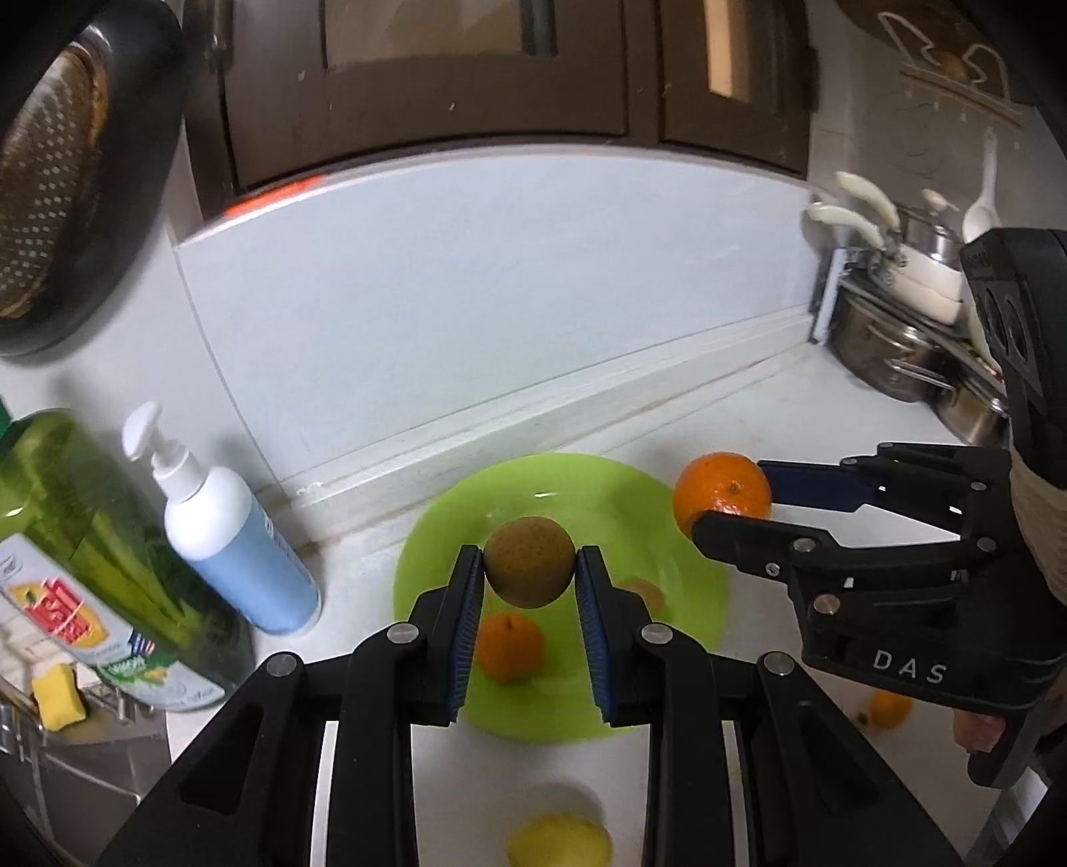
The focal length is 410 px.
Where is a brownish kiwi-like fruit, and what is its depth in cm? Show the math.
Location: (527, 552)
Endpoints: (529, 517), (529, 607)
Size in pixels = 607 - 517 = 90 px
Real size ~ 2.7 cm
Depth = focal length * real size / size in pixels = 410 * 2.7 / 90 = 12.3 cm
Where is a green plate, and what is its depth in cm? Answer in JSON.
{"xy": [613, 507], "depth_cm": 30.7}
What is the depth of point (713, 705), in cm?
5.6
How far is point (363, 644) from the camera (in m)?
0.073
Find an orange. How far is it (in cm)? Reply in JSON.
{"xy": [720, 479], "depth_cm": 14.0}
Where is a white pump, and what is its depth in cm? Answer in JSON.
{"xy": [179, 473], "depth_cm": 14.9}
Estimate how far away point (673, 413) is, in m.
0.404
